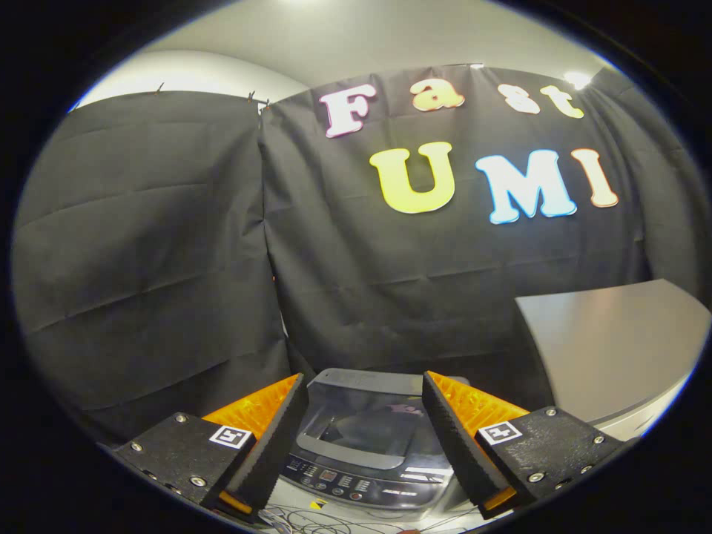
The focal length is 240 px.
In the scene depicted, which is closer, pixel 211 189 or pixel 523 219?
pixel 523 219

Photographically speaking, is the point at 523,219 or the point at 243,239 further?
the point at 243,239

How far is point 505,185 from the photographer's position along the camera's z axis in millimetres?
618

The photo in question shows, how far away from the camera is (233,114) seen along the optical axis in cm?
78.3

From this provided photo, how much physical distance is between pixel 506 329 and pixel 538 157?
26.33 inches

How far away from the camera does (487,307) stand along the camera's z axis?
66.0 cm

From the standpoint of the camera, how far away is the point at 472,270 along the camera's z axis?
26.54 inches

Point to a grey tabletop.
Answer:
(613, 348)

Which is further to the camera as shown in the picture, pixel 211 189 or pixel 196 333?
pixel 211 189

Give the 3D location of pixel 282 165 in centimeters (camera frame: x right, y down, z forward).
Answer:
(-26.3, -41.5, 77.2)

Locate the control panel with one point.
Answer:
(361, 486)

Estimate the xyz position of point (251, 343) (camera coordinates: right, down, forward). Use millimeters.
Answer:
(-368, 301, 751)

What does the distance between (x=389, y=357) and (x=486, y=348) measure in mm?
325

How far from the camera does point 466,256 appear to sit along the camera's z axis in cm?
67.8

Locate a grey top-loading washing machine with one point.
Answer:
(368,437)

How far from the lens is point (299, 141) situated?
77.1 cm

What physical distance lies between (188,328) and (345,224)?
24.73 inches

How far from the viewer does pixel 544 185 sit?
1.857 ft

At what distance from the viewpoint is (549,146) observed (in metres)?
0.528

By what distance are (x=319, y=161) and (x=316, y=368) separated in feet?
2.700
